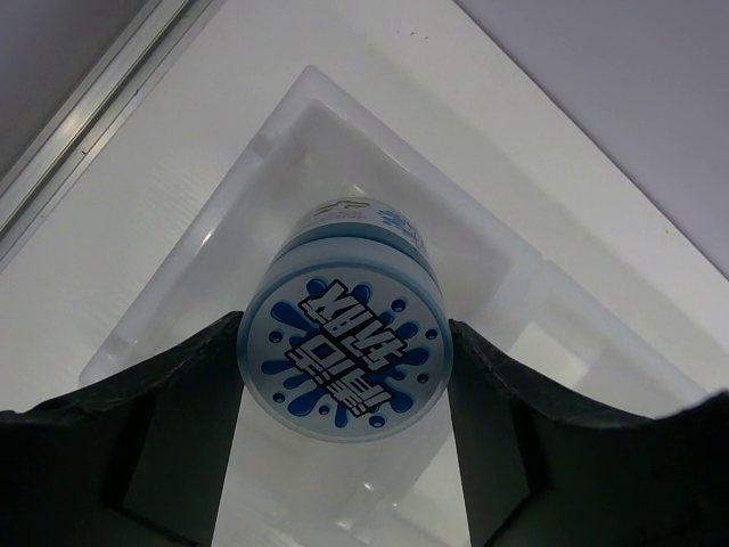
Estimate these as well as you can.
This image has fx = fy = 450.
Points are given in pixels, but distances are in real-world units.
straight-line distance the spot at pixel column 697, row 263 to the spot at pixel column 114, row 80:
36 cm
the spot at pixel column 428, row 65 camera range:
25 cm
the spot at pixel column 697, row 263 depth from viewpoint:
29 cm
